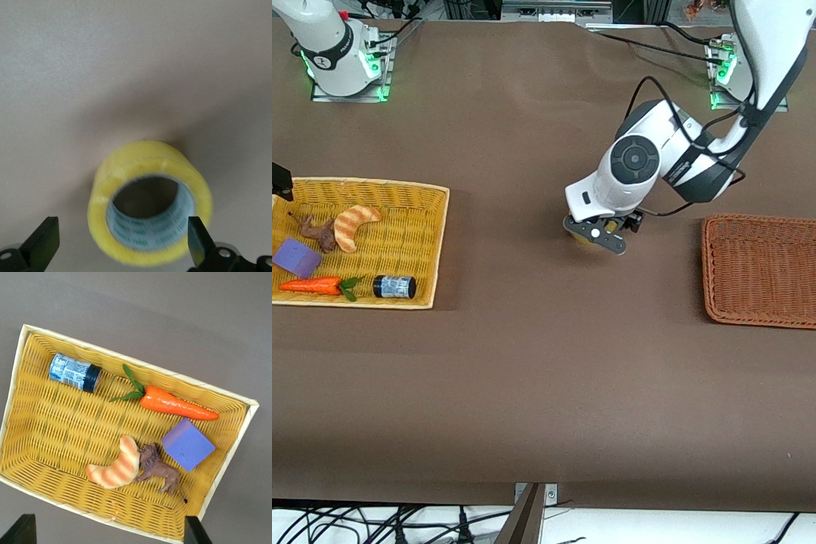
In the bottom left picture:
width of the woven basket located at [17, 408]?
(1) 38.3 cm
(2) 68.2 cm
1
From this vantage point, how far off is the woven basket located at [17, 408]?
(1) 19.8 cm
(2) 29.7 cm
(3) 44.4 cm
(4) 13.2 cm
3
